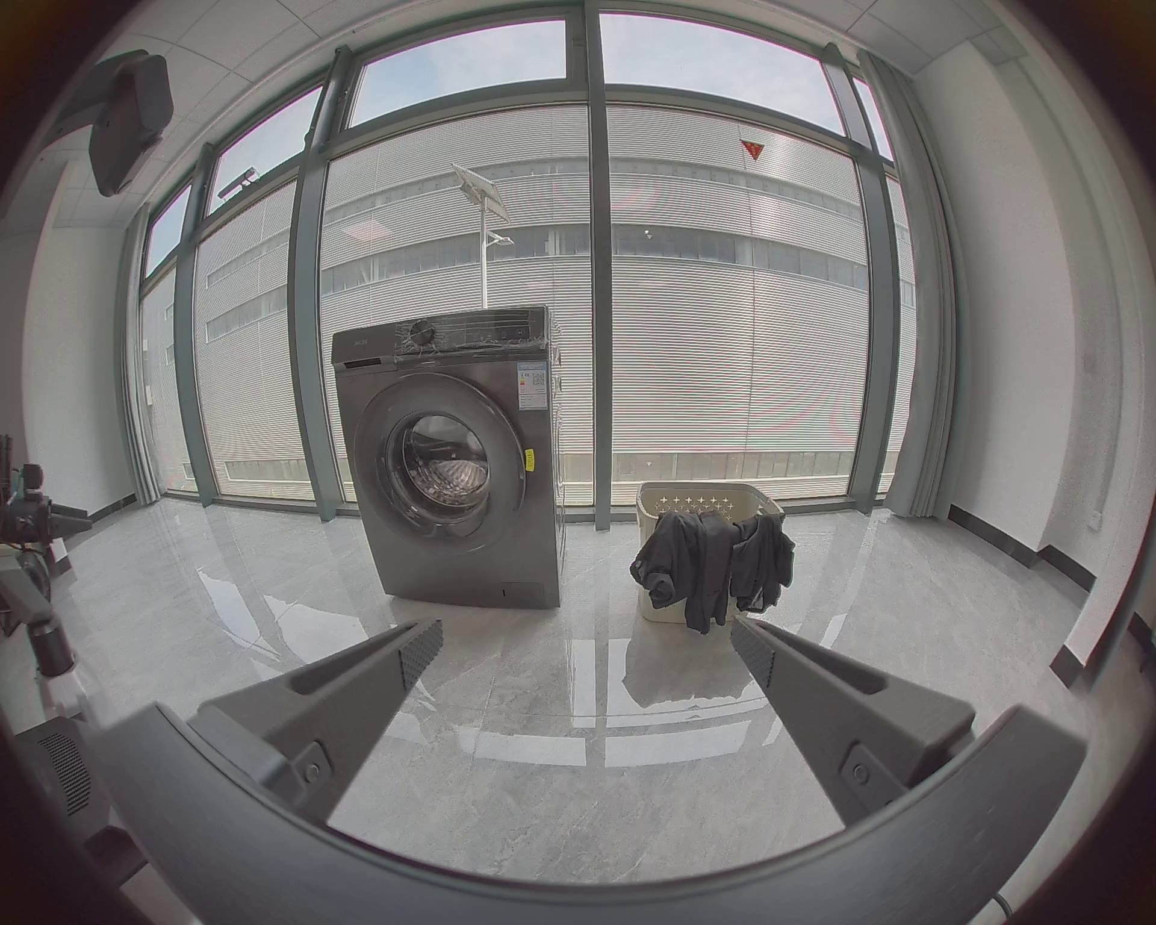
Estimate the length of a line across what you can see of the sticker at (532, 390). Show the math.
Real size ≈ 10.8 cm
Edge pixels: (532, 362), (533, 410)
Apparent size = √((533 − 532)² + (410 − 362)²) = 48 px
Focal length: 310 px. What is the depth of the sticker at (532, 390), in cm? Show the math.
Distance = focal length × real size / apparent size = 310 × 10.8 / 48 = 69.8 cm
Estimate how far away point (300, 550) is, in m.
1.121
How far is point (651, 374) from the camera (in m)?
1.326
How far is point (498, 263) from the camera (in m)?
1.190
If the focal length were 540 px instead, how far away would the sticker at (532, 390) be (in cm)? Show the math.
Distance = focal length × real size / apparent size = 540 × 10.8 / 48 = 121.5 cm
